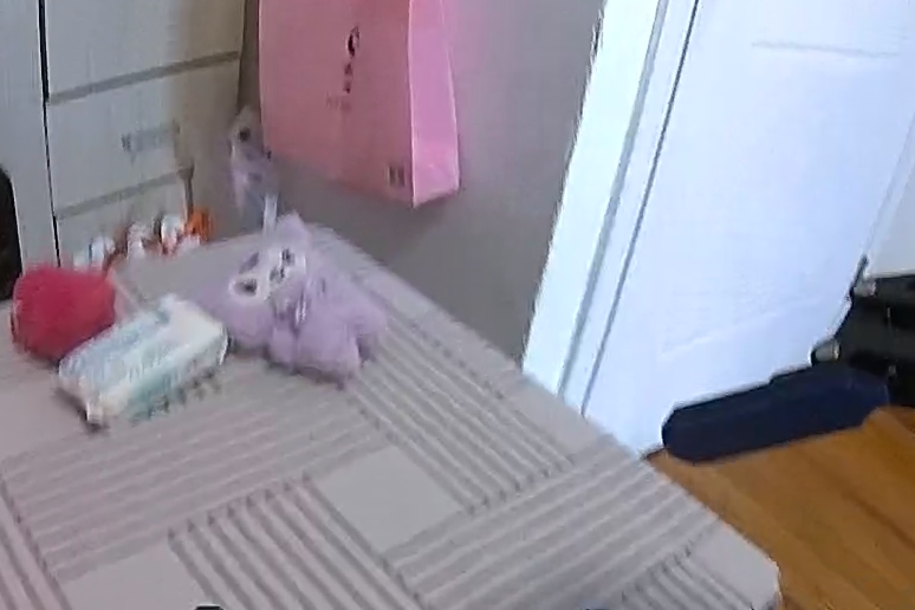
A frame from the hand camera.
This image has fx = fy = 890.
Which direction, left or right, is a sideways-moving arm going if it passes over the red plush at <65, 307> before the purple owl plush at <287, 302>? -> Right
If the camera rolled a full turn around its lens axis, which side of the image would the red plush at <65, 307> be on, right or left? -> Left
